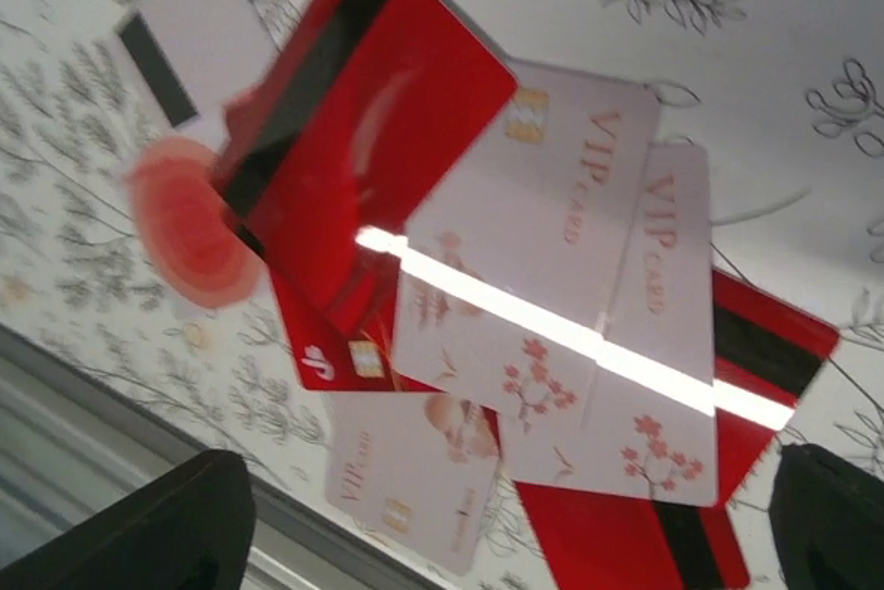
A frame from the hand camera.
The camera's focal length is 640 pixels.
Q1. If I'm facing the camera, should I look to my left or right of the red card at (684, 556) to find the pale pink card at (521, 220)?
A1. right

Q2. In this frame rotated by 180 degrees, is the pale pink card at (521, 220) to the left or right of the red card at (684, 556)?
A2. right

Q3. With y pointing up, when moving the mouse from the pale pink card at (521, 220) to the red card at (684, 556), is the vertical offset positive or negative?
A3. negative

